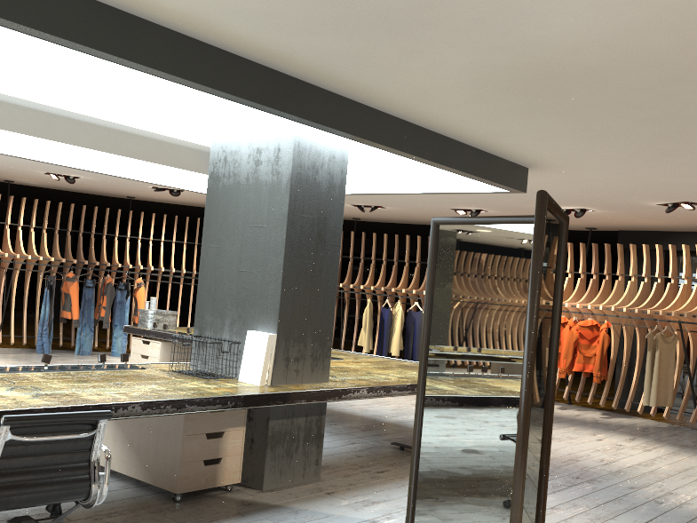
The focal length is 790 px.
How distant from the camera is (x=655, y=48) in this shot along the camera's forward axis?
396 cm

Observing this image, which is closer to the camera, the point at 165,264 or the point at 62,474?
the point at 62,474

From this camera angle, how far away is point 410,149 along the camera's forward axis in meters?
6.06

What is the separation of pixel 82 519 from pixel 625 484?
466 cm

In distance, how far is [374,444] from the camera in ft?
24.9

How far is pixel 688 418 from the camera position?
12124mm

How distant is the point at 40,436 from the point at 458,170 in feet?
14.3

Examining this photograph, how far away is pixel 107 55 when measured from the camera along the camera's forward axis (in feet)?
12.9

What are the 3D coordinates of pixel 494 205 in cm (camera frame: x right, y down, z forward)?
(197, -76, 1081)

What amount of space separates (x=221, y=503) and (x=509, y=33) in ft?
11.0

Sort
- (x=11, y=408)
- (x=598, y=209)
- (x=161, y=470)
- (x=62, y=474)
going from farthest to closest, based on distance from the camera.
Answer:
1. (x=598, y=209)
2. (x=161, y=470)
3. (x=11, y=408)
4. (x=62, y=474)

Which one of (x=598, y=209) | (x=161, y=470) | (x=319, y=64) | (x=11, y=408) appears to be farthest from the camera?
(x=598, y=209)

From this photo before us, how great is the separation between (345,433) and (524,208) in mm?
4455

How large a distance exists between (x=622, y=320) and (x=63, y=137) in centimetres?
840

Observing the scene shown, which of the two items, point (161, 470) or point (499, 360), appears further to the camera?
point (161, 470)

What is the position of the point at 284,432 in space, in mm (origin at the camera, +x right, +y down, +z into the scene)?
(-462, 1236, 5653)

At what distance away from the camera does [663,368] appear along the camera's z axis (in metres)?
10.7

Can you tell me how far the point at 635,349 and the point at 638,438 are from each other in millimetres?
3174

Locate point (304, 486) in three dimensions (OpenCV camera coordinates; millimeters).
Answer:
(-326, 1647, 5756)

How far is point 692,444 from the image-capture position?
31.3ft

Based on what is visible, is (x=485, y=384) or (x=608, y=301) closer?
(x=485, y=384)

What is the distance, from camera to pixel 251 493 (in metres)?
5.42

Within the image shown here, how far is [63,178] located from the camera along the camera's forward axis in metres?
12.0
